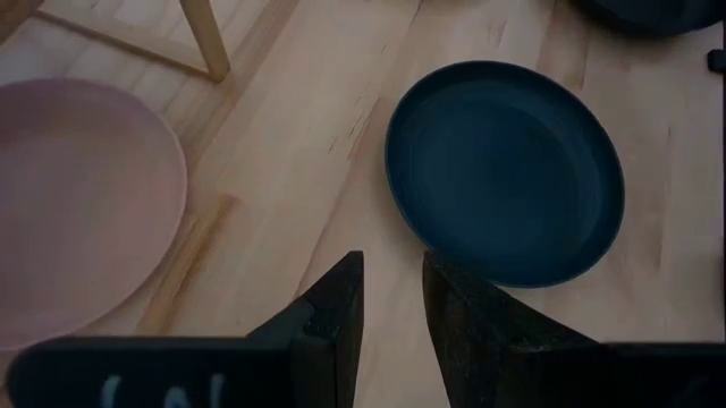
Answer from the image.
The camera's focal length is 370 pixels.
Locate the pink plate with one point. Return JSON.
Answer:
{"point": [78, 204]}
I'd like the distance from the camera to the point at (546, 305). Answer in metres. No need to be exact. Return JSON.
Answer:
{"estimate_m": 0.29}
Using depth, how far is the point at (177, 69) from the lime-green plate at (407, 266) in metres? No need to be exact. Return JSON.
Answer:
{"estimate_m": null}
From where this photo was taken, how far away is the point at (110, 17) in metres? No need to be exact. Return JSON.
Answer:
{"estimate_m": 0.33}
Checking: how far is the dark teal plate at (505, 171) from my camera right now in metres? No need to be exact. Return JSON.
Answer:
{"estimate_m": 0.31}
